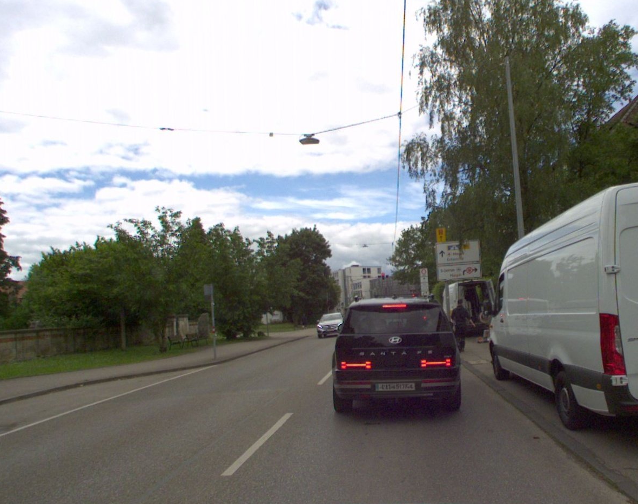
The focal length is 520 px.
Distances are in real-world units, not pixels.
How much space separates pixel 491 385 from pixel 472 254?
14.5m

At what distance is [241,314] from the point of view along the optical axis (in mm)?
34568

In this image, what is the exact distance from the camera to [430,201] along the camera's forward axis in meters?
24.4

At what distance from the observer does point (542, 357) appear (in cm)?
664

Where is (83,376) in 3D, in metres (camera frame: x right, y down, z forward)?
(-7.09, 3.81, 16.91)

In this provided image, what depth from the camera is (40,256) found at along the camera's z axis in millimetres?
33532

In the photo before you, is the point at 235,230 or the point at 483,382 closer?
the point at 483,382

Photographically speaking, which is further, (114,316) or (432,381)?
(114,316)

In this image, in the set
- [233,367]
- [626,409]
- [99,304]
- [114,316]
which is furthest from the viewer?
[114,316]

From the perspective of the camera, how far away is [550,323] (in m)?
6.19

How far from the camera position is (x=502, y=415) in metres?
6.83

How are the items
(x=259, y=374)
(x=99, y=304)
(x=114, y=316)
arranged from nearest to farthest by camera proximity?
1. (x=259, y=374)
2. (x=99, y=304)
3. (x=114, y=316)

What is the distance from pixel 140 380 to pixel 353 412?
10556 mm

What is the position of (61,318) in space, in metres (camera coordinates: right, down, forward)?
(-13.77, 3.73, 30.56)

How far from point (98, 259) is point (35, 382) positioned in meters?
12.6

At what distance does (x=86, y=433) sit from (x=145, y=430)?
36.8 inches

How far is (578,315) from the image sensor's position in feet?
17.0

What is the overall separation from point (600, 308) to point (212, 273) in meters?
31.4

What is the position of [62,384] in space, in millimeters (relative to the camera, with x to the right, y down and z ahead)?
(-6855, 3604, 15020)

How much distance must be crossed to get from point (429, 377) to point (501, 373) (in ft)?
12.4

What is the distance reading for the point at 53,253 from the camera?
33.4 metres

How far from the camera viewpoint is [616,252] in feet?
15.4

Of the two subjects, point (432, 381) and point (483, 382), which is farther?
point (483, 382)
